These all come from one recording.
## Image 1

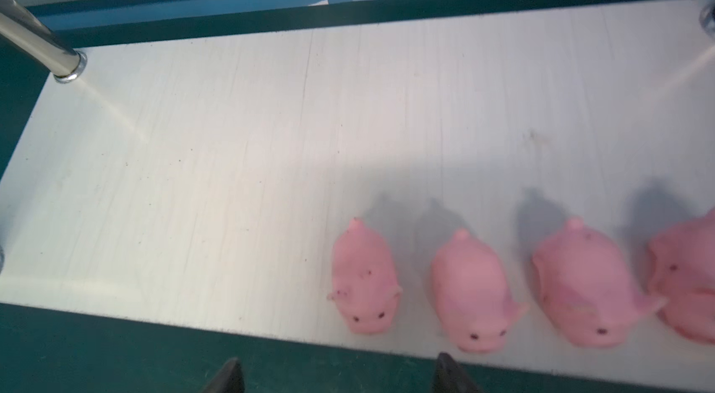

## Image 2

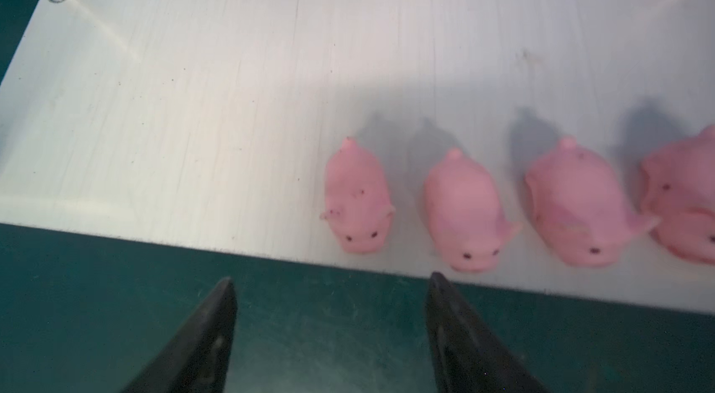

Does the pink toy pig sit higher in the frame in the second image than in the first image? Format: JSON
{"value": "yes"}
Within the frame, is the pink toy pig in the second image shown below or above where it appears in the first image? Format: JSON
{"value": "above"}
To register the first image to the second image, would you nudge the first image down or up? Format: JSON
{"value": "up"}
